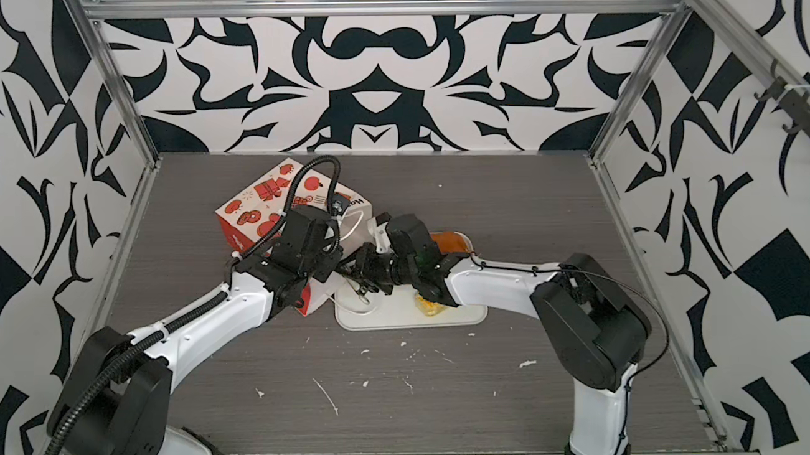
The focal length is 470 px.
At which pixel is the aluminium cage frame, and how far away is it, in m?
(680, 0), 0.934 m
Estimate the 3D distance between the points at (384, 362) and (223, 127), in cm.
71.4
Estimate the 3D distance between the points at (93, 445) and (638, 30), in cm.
118.0
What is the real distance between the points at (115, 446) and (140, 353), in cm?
8.1
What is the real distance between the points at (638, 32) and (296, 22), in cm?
73.3
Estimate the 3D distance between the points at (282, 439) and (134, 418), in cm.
44.0
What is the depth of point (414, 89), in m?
1.144
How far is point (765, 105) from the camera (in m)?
0.774
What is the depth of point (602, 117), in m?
1.189
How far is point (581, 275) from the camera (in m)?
0.569
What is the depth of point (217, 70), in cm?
108.6
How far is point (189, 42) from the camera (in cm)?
103.0
